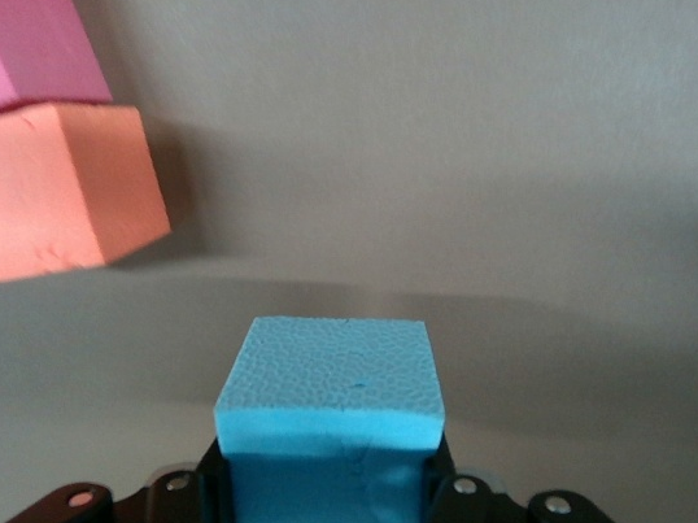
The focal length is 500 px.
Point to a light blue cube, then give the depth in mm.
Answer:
[332,404], 125 mm

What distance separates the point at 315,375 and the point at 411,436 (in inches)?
1.21

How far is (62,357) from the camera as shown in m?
0.278

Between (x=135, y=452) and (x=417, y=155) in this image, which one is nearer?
(x=417, y=155)

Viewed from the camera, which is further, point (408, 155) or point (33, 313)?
point (33, 313)

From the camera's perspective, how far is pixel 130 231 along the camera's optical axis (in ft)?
0.710

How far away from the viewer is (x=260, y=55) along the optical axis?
224 mm

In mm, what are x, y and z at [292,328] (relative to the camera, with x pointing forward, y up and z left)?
(165, -22, 18)

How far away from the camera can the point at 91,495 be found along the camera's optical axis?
0.357ft

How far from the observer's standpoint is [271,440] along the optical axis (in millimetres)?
126

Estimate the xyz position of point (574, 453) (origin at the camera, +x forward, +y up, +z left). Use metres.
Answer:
(0.261, -0.102, -0.120)

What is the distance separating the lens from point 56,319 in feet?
0.894

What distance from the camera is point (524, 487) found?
0.270 metres

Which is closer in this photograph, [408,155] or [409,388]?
[409,388]

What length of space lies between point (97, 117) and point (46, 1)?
0.180 ft

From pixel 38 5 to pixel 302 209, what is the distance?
0.134m

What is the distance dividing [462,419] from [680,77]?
0.619 feet

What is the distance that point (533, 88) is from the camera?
0.215m
